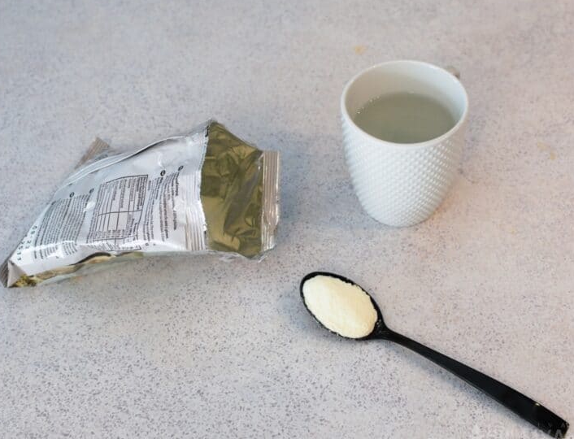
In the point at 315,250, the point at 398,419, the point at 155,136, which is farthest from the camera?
the point at 155,136

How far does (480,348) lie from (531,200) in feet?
0.57

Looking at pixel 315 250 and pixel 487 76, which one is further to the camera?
pixel 487 76

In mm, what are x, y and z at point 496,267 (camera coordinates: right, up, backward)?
(194, -45, -569)

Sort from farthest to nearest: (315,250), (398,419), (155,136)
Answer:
(155,136)
(315,250)
(398,419)

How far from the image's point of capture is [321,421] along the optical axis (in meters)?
0.50

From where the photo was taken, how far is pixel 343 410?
0.50 metres

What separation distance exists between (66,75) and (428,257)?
52 centimetres

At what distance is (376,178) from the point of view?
1.79 feet

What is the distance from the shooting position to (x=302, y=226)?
0.62 metres

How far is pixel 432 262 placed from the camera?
580 millimetres

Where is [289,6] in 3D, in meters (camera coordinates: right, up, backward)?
(0.00, 0.29, -0.83)

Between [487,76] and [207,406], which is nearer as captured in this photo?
[207,406]

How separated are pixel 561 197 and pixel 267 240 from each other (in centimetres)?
30

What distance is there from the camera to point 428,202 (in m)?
0.57

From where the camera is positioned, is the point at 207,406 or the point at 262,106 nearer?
the point at 207,406

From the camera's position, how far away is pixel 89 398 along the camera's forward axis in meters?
0.53

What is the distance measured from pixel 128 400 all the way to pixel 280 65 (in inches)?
17.3

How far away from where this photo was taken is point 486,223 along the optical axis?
1.97ft

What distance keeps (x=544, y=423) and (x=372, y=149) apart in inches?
10.0

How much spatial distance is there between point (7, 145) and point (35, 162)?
49mm

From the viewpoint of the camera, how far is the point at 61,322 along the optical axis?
575 mm

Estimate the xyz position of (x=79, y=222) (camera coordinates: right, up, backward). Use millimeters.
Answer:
(-192, -3, -561)
